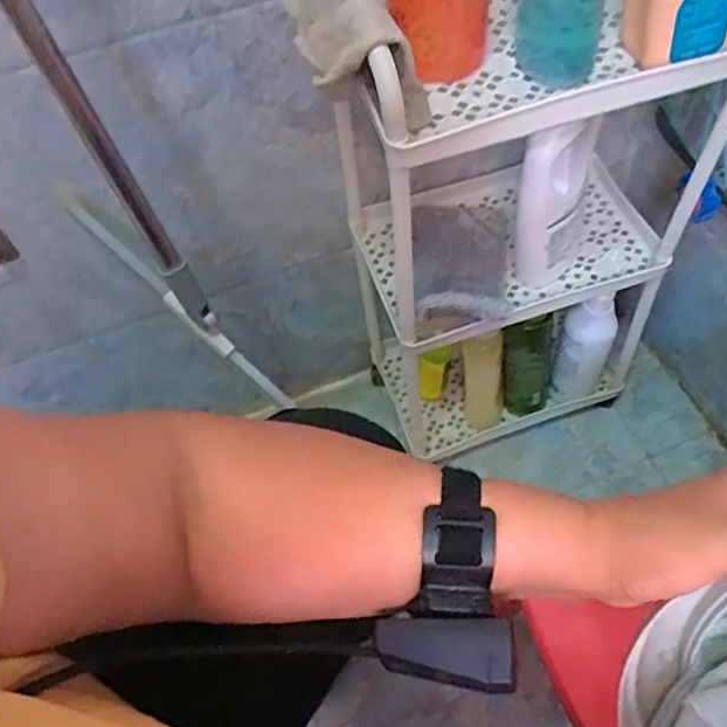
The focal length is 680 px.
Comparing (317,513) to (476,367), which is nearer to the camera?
(317,513)

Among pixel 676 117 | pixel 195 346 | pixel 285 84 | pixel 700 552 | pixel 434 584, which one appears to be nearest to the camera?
pixel 700 552

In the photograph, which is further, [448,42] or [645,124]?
[645,124]

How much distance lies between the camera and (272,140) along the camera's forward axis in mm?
681

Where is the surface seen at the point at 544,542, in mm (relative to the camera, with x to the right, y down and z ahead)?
(88, 87, 320)

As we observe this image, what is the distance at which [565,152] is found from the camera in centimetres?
62.2

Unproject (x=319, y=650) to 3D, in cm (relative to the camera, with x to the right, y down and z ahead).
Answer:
(-2.3, 15.1, 35.2)

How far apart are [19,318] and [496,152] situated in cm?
54.8

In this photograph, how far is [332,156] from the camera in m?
0.727

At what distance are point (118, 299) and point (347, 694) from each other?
513 mm

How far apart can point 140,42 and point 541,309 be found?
1.434 ft

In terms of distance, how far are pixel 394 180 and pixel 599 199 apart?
0.400 meters

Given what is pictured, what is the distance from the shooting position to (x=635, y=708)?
38.0 centimetres

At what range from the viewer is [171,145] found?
663mm

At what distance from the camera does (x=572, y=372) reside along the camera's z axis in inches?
34.31

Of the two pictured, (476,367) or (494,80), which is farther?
(476,367)

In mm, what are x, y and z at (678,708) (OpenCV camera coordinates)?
(177, 194, 359)

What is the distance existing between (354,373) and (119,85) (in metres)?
0.529

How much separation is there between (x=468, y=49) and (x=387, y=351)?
506mm

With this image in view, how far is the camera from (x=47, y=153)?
624 millimetres

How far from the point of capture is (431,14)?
537mm

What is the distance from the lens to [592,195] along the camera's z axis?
806 mm

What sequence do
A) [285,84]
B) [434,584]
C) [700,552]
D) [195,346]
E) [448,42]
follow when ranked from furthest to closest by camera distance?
[195,346] > [285,84] > [448,42] > [434,584] > [700,552]
